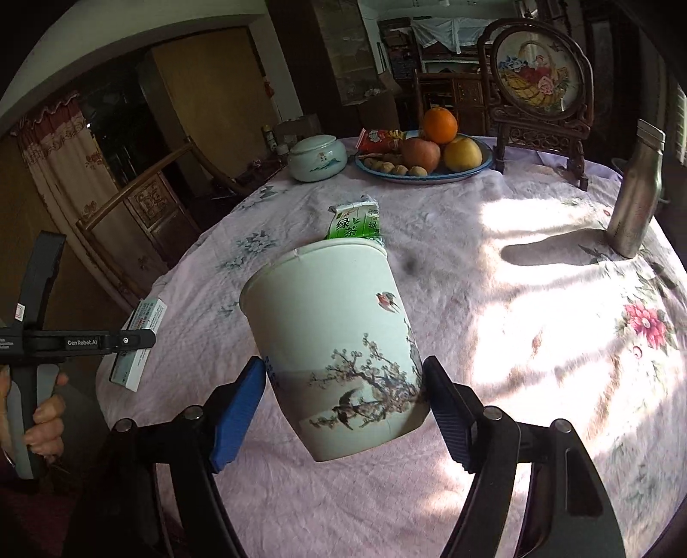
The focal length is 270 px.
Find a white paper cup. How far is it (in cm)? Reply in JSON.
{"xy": [330, 334], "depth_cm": 9.6}
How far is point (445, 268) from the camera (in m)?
0.296
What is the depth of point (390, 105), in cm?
249.1
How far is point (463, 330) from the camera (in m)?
0.239
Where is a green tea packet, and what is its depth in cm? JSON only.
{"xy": [354, 223], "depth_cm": 34.7}
